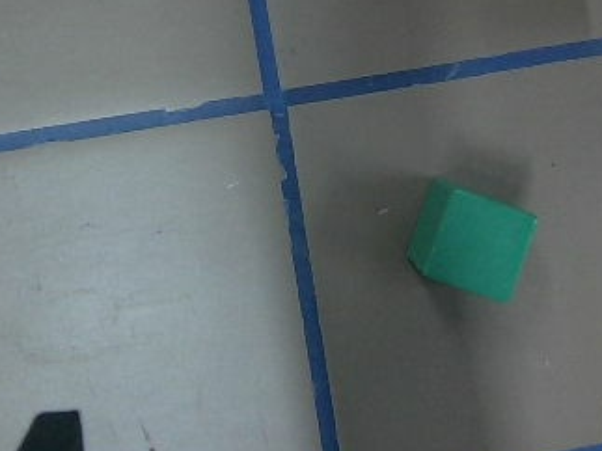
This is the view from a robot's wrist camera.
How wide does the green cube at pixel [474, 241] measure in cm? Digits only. 6.0
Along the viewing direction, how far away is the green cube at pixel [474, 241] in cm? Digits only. 44.8
